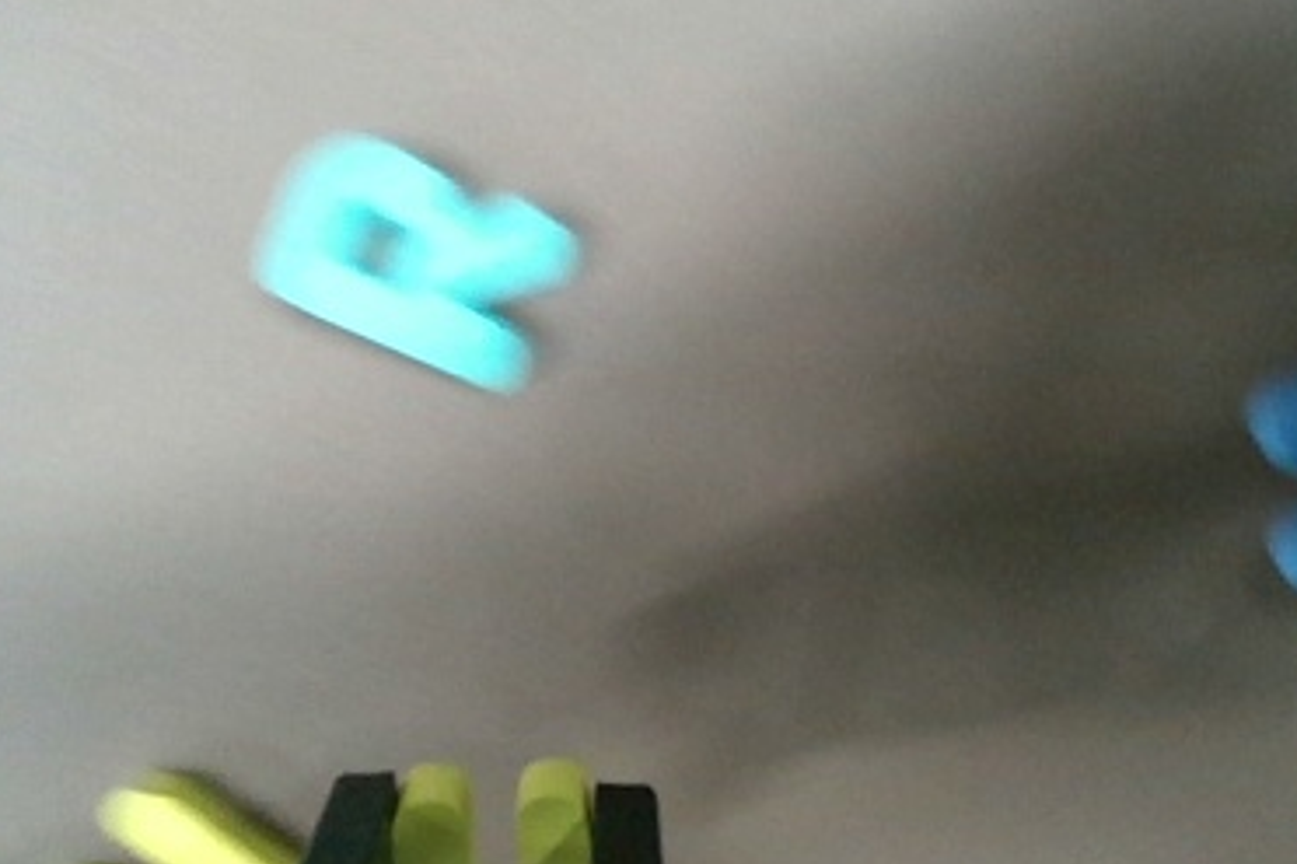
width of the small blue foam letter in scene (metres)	0.024
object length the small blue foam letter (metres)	0.036
